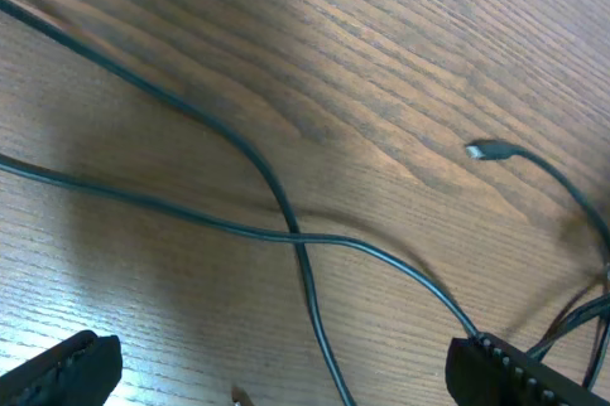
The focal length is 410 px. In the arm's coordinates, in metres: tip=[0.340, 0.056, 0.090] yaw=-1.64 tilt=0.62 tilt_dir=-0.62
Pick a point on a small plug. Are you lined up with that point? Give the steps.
Small plug: at (484, 149)
Spot straight below the gripper: (206, 294)
Error right in the image ≈ 0.166 m
Error up in the image ≈ 0.082 m
Image right, in the arm's axes = (cos(yaw), sin(yaw)) = (cos(-1.64), sin(-1.64)) = (-0.069, -0.998)
Image up, in the arm's axes = (-sin(yaw), cos(yaw)) = (0.998, -0.069)
Move = error right × image right + error up × image up = 0.166 × (-0.069, -0.998) + 0.082 × (0.998, -0.069) = (0.070, -0.171) m
New position = tip + move = (0.340, 0.056) + (0.070, -0.171) = (0.410, -0.115) m
Length of the move = √(0.070² + (-0.171)²) = 0.185 m
Lined up (within 0.02 m)? 0.185 ≥ 0.02, so no
